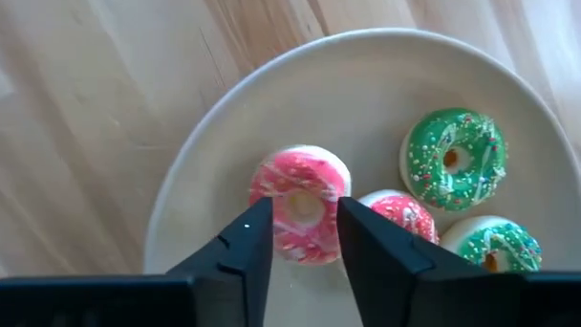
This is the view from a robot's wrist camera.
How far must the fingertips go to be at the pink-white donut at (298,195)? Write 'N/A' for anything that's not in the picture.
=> 0.7 inches
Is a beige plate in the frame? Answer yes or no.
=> Yes
